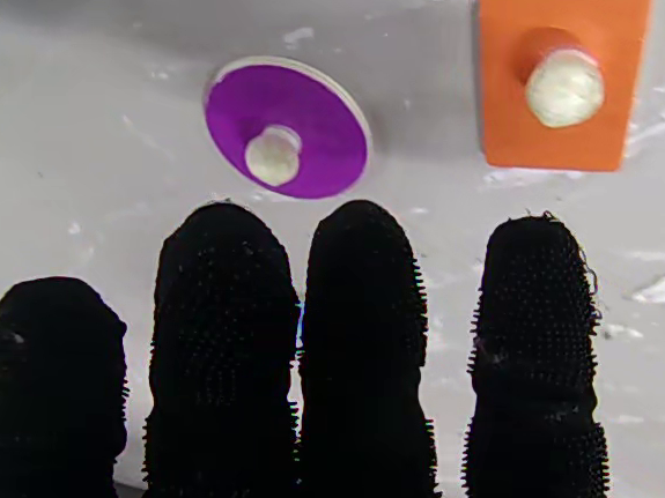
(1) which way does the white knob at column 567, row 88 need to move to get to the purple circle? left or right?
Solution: Left
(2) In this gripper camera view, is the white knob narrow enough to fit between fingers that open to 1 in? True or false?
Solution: True
